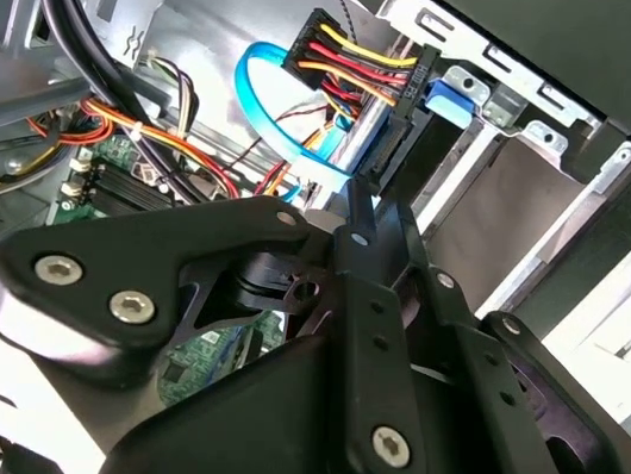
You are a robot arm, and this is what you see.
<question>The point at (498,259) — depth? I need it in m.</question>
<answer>It's about 0.222 meters away.</answer>
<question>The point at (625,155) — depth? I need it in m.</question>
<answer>It's about 0.155 meters away.</answer>
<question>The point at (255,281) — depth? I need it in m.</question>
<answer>It's about 0.109 meters away.</answer>
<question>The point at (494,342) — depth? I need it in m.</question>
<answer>It's about 0.097 meters away.</answer>
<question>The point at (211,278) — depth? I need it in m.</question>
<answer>It's about 0.097 meters away.</answer>
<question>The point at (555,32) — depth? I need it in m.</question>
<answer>It's about 0.137 meters away.</answer>
